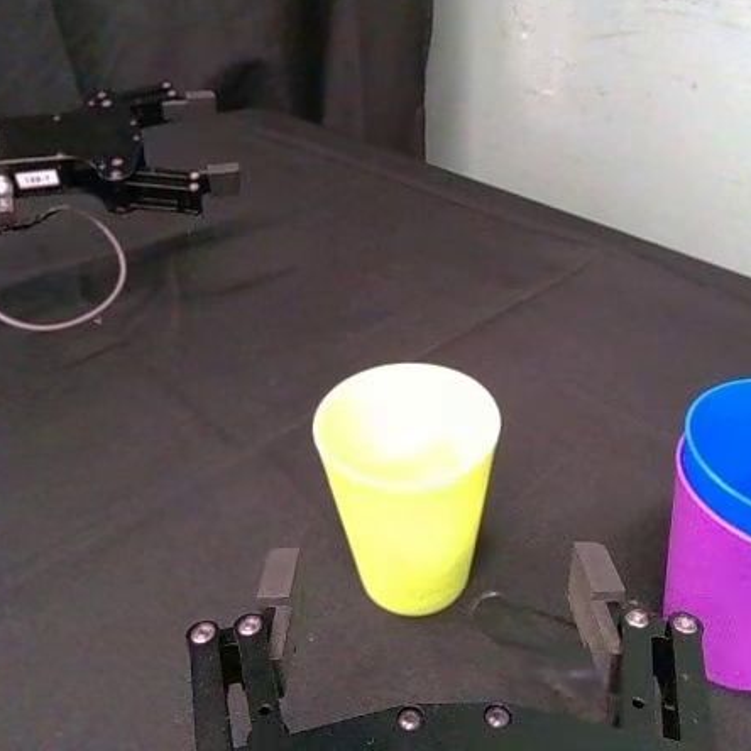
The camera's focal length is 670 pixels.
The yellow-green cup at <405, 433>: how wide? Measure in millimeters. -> It's about 55 millimeters across.
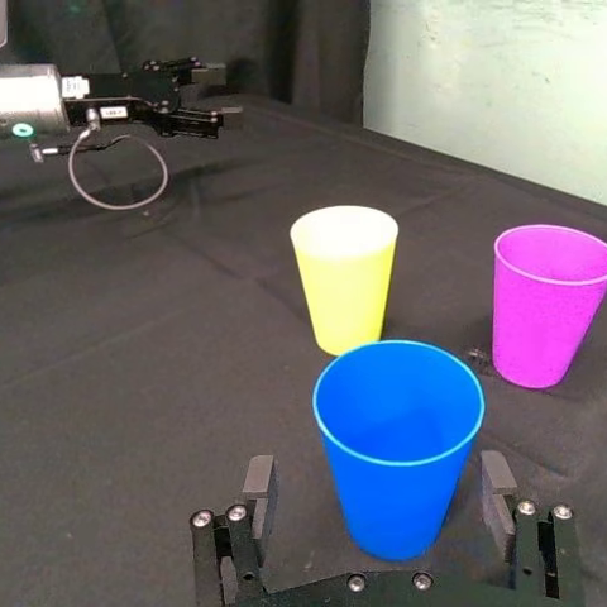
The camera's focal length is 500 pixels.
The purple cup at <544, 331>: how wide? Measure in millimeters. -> It's about 53 millimeters across.
